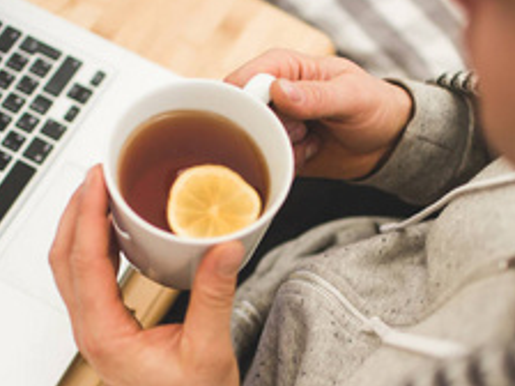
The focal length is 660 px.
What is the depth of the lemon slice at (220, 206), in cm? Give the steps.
Endpoints: (167, 202), (262, 202)
Actual span ~ 8.0 cm
Apparent span = 262 - 167 = 95 px
Distance = focal length * actual span / apparent span = 660 * 8.0 / 95 = 55.6 cm
